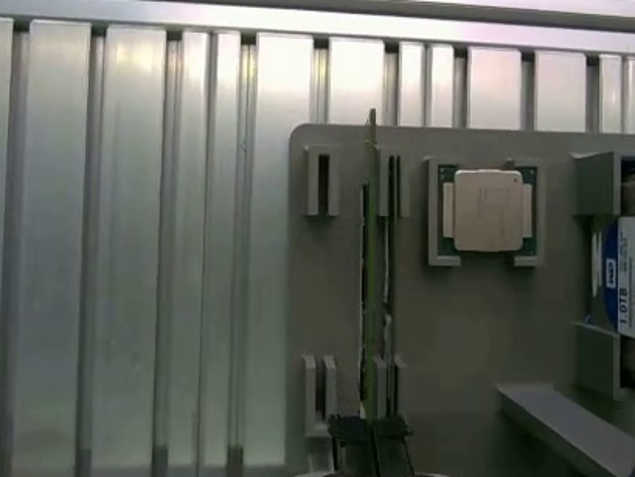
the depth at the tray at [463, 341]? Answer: 33.4 centimetres
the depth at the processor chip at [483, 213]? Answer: 32.1 centimetres
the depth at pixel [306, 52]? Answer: 33.3 centimetres
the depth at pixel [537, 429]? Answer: 29.2 centimetres
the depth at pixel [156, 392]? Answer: 33.1 centimetres
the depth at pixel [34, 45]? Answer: 32.1 centimetres
